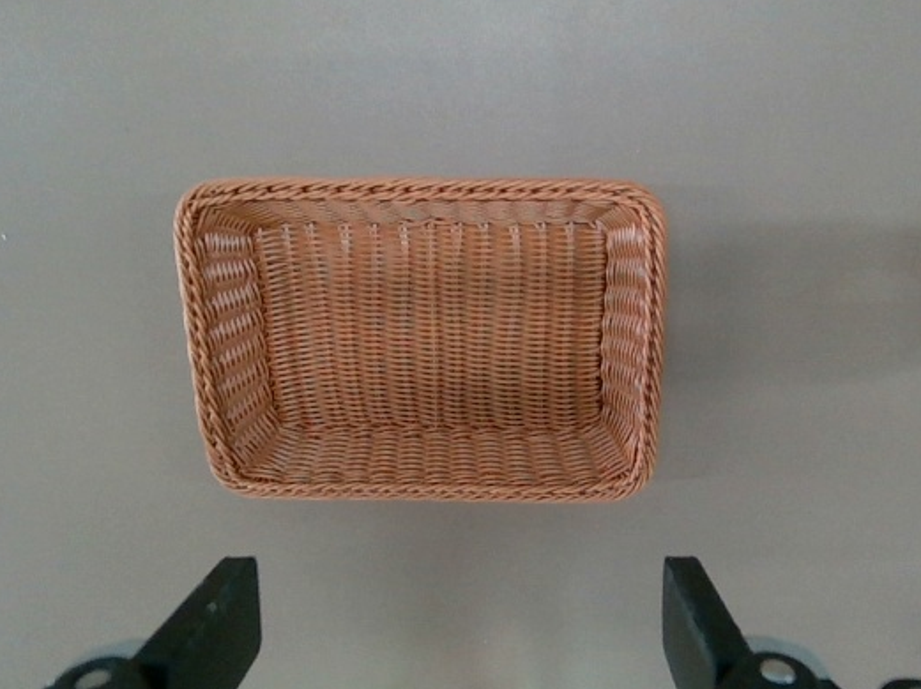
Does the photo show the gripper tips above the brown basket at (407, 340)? No
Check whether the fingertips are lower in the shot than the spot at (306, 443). Yes
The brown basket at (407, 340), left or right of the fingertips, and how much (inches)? Left by 2.7 inches
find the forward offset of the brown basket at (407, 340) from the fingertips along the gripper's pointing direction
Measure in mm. 391 millimetres
